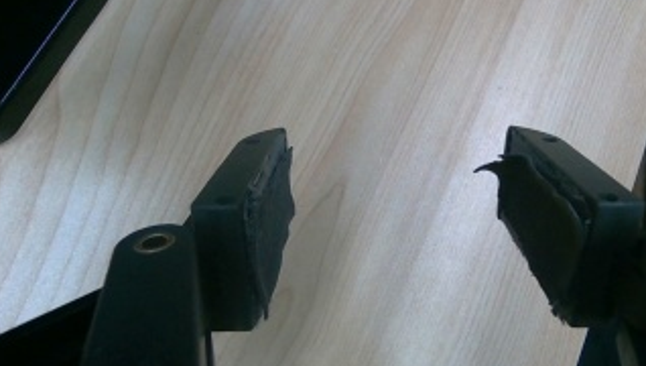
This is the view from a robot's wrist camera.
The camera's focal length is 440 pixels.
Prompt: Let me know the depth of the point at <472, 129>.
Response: Around 19.4 cm

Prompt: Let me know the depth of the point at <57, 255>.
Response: Around 18.1 cm

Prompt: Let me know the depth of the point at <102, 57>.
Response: Around 19.2 cm

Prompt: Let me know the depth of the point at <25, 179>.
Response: Around 18.4 cm

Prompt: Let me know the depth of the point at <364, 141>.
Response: Around 19.1 cm

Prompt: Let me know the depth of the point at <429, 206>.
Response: Around 18.9 cm

